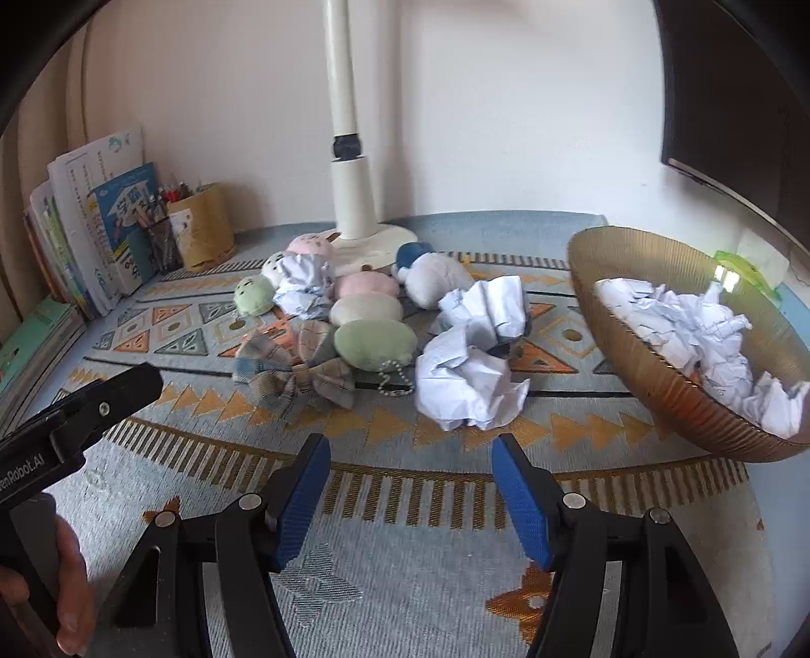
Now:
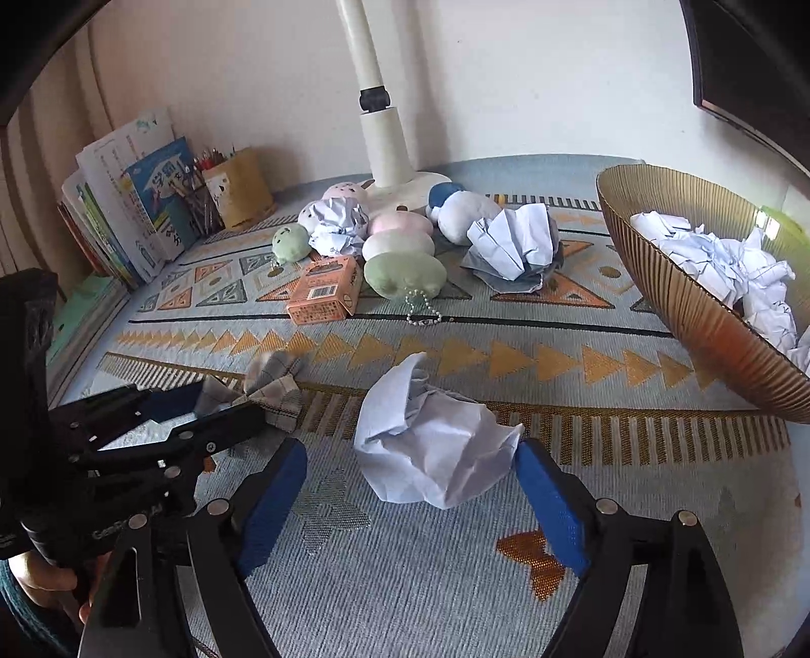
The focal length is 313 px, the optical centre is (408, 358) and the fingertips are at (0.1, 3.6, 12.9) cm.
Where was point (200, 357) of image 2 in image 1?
[161, 413]
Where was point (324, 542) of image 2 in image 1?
[317, 615]
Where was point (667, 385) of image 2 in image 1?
[630, 443]
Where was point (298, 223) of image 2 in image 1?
[262, 274]
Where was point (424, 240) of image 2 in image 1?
[393, 304]
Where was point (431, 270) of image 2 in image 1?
[403, 339]
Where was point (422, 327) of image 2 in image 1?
[394, 397]
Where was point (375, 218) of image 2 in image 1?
[342, 278]
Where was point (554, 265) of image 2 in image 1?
[523, 335]
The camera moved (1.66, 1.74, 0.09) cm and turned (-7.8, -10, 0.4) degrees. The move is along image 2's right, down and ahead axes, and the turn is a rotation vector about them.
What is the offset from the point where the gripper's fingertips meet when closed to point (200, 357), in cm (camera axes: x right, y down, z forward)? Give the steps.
Same point in image 1: (161, 413)
Lens distortion: too large to triangulate
Depth by eye: about 22.1 cm
Right of the camera: about -17.5 cm
Down from the camera: about -0.1 cm
From the fingertips = (right, down, depth) - fingertips = (-17.5, -0.1, 22.1) - (0.1, 3.6, 12.9) = (-17.6, -3.7, 9.2) cm
Would closing now pinch that exact spot? no
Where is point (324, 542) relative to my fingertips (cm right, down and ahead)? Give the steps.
Same point in image 1: (317, 615)
Lens distortion: too large to triangulate
Depth by eye: about 11.7 cm
Right of the camera: about -3.7 cm
Down from the camera: about 8.1 cm
From the fingertips = (right, down, depth) - fingertips = (-3.7, 8.1, 11.7) - (0.1, 3.6, 12.9) = (-3.8, 4.5, -1.2) cm
Would closing now pinch that exact spot? no
